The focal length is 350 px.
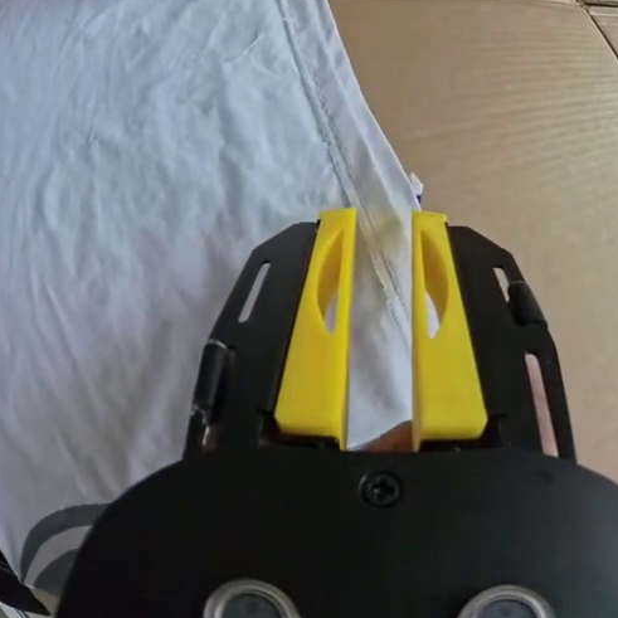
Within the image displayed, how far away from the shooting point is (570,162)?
225 mm

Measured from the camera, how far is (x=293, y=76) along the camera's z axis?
0.215m

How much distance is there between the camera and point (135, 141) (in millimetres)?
219

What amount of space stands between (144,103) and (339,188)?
0.160 m

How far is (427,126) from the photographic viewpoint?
0.744 feet

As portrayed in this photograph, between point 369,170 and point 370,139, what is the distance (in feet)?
0.082

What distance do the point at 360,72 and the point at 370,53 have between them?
2.4 cm

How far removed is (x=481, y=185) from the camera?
22.6 centimetres

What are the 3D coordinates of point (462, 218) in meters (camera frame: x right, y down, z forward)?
(0.107, -0.061, 0.225)

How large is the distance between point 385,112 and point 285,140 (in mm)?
80

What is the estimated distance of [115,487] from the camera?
0.216 meters

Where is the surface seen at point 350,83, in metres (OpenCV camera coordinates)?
(0.025, -0.159, 0.217)

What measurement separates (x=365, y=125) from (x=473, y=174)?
90 mm

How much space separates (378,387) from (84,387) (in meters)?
0.192

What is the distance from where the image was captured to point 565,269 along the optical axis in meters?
0.224

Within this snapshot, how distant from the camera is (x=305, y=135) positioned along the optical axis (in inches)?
8.44

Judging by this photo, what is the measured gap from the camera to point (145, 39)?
0.721 ft

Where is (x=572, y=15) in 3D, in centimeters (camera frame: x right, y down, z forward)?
(29.0, -32.0, 22.6)
